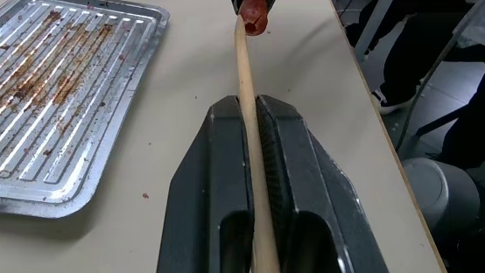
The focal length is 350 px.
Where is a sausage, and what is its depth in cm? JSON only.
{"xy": [253, 10], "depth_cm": 18.0}
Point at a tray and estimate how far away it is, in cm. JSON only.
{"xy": [41, 80], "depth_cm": 24.6}
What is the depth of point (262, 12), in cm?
18.0
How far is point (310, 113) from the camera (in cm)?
27.6
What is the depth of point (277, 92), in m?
0.288
